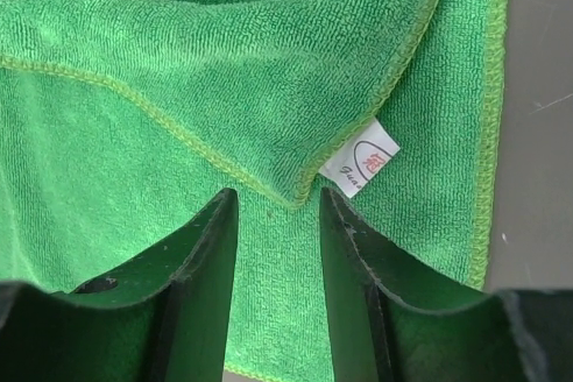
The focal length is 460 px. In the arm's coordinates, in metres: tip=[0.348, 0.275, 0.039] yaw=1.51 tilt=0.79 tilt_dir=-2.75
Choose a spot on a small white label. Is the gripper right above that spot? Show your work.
Small white label: at (363, 155)
Where the gripper would land: (299, 183)
Offset right in the picture ≈ 0.024 m
Offset up in the picture ≈ 0.012 m
Picture right, in the arm's axes = (cos(yaw), sin(yaw)) = (cos(1.51), sin(1.51)) = (0.061, 0.998)
Picture up, in the arm's axes = (-sin(yaw), cos(yaw)) = (-0.998, 0.061)
Move = offset right * picture right + offset up * picture up = 0.024 * (0.061, 0.998) + 0.012 * (-0.998, 0.061) = (-0.011, 0.025) m
Target = tip + move = (0.348, 0.275) + (-0.011, 0.025) = (0.337, 0.300) m
Length of the move = sqrt((-0.011)^2 + 0.025^2) = 0.027 m
Lined up (within 0.02 m)? 0.027 >= 0.02, so no
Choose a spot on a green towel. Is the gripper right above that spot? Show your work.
Green towel: at (156, 29)
Where the gripper would land: (299, 183)
Offset right in the picture ≈ -0.041 m
Offset up in the picture ≈ 0.054 m
Picture right, in the arm's axes = (cos(yaw), sin(yaw)) = (cos(1.51), sin(1.51)) = (0.061, 0.998)
Picture up, in the arm's axes = (-sin(yaw), cos(yaw)) = (-0.998, 0.061)
Move = offset right * picture right + offset up * picture up = -0.041 * (0.061, 0.998) + 0.054 * (-0.998, 0.061) = (-0.056, -0.038) m
Target = tip + move = (0.348, 0.275) + (-0.056, -0.038) = (0.292, 0.237) m
Length of the move = sqrt((-0.056)^2 + (-0.038)^2) = 0.068 m
Lined up (within 0.02 m)? 0.068 >= 0.02, so no
